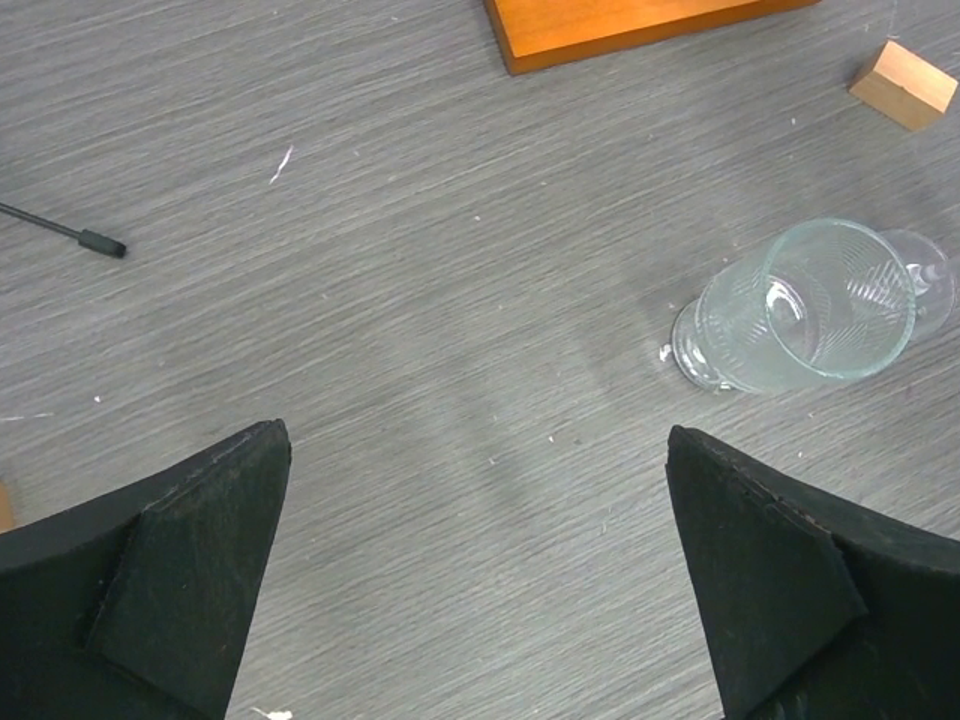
(1) From the wrist camera's view, which side of the tan cube at pixel [900, 83] faces away from the gripper: left or right?
Solution: right
(2) Starting from the centre of the picture, which direction leads away from the tan cube at pixel [900, 83], right or left?
Solution: left
